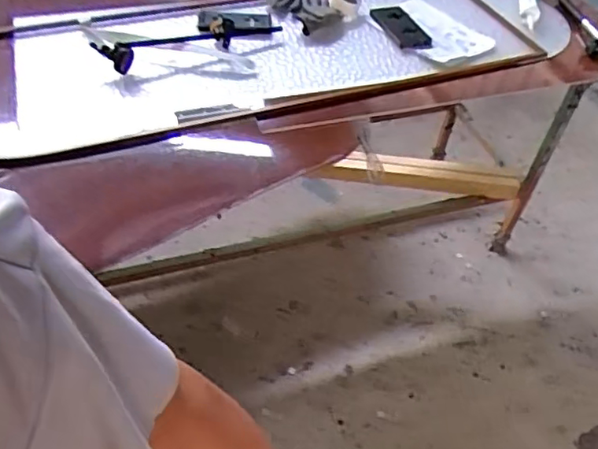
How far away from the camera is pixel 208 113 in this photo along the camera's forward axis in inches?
48.45

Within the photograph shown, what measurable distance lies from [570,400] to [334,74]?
46.65 inches

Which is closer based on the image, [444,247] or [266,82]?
[266,82]

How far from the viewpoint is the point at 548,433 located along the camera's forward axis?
1655mm

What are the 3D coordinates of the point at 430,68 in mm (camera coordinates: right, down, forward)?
(310, -366, 1393)

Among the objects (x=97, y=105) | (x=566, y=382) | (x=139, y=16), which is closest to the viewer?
(x=97, y=105)

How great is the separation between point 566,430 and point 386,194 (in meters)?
0.950

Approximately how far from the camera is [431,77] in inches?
53.37

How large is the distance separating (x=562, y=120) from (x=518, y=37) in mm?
281

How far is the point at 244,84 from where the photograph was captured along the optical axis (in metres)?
1.318

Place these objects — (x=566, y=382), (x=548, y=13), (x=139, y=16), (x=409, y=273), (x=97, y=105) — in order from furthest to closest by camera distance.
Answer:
1. (x=409, y=273)
2. (x=566, y=382)
3. (x=548, y=13)
4. (x=139, y=16)
5. (x=97, y=105)

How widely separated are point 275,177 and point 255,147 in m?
0.535

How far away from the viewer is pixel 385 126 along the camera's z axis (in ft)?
7.778

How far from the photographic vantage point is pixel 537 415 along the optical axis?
5.526 ft

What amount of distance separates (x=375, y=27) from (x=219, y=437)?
4.105 feet

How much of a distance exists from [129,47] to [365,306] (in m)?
1.093

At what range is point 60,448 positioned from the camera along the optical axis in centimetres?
29.9

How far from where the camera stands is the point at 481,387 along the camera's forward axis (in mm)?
1727

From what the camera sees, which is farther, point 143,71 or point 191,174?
point 191,174

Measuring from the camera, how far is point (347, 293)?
196.5 cm

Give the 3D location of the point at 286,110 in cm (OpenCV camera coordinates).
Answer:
(-2.7, -23.7, 123.5)

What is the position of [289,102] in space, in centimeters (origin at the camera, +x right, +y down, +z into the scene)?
(-2.1, -26.1, 127.2)
